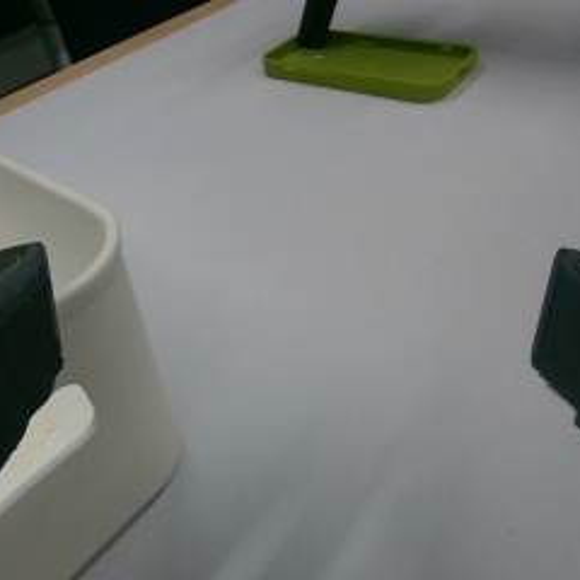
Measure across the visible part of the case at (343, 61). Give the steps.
Actual span ≈ 15.7 cm
Opposite edges: (267, 53), (464, 75)
Apparent span = √((464 − 267)² + (75 − 53)²) = 198 px
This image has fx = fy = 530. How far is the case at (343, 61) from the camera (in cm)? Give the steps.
Distance from the camera = focal length × actual span / apparent span = 530 × 15.7 / 198 = 42.0 cm
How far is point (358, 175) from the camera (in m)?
0.30
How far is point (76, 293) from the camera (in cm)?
10.6
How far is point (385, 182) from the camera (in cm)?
28.8
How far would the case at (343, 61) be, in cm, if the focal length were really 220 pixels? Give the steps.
Distance from the camera = focal length × actual span / apparent span = 220 × 15.7 / 198 = 17.4 cm
